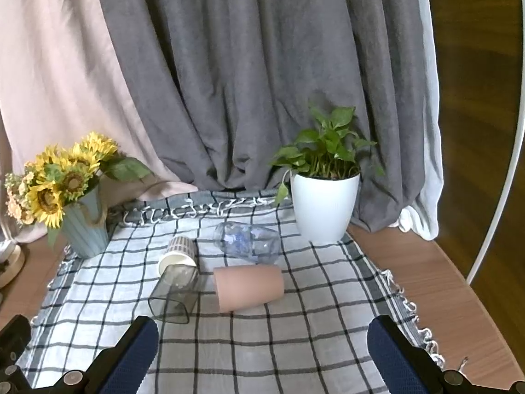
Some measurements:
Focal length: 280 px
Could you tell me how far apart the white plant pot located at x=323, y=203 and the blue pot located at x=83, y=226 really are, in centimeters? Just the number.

50.1

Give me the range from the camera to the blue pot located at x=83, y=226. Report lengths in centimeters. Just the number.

52.8

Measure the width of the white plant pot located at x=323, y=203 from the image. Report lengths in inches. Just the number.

4.5

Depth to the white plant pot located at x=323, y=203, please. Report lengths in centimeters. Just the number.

50.4

